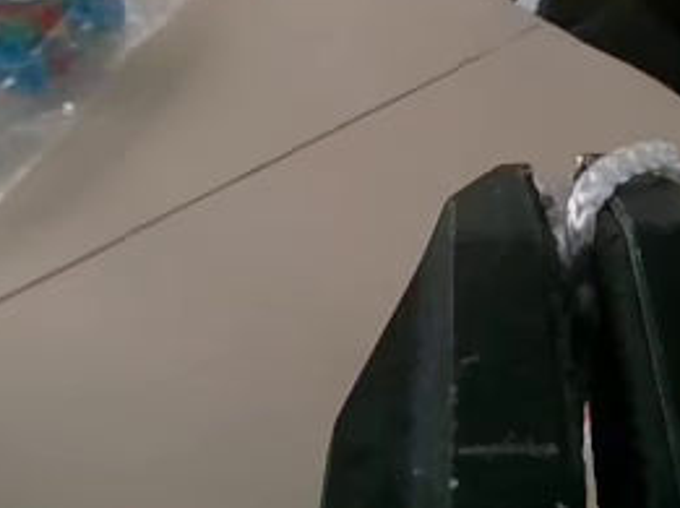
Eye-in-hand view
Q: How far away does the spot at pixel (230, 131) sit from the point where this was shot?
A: 42.9 cm.
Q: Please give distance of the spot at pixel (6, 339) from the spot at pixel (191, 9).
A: 23.3 cm.
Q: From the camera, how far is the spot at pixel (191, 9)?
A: 49.0 cm.
